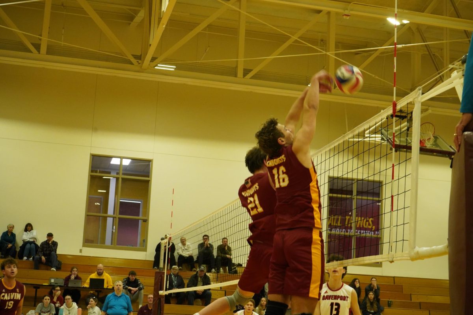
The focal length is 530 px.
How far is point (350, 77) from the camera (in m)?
4.89
